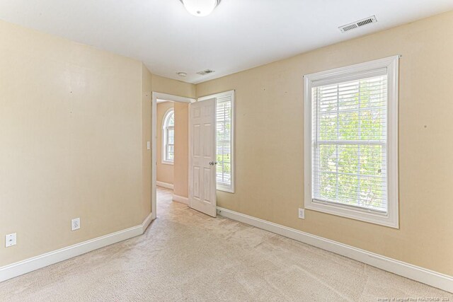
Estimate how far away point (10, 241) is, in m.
2.137
